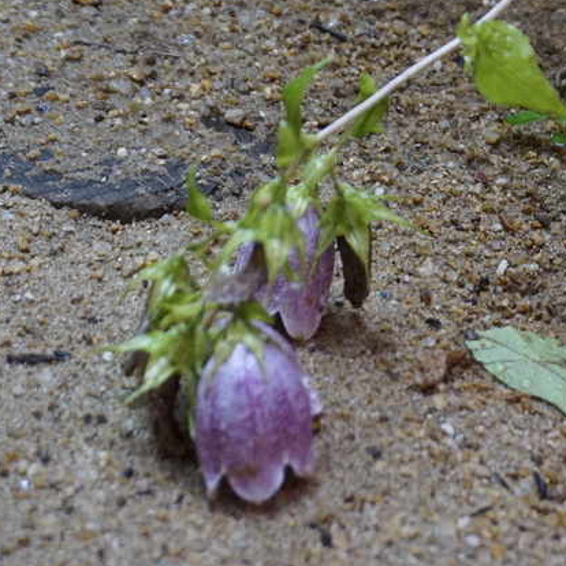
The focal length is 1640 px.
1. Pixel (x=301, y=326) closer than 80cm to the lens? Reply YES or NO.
YES
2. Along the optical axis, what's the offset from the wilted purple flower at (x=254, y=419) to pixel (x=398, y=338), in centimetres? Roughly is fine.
The depth gap between the wilted purple flower at (x=254, y=419) and the farther pixel (x=398, y=338) is 6cm.
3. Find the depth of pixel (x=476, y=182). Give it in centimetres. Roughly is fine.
Pixel (x=476, y=182) sits 51cm from the camera.
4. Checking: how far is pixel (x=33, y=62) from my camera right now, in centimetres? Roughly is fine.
The distance from the camera to pixel (x=33, y=62) is 53cm.
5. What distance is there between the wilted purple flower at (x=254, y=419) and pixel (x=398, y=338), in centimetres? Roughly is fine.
distance from the wilted purple flower at (x=254, y=419) to pixel (x=398, y=338) is roughly 7cm
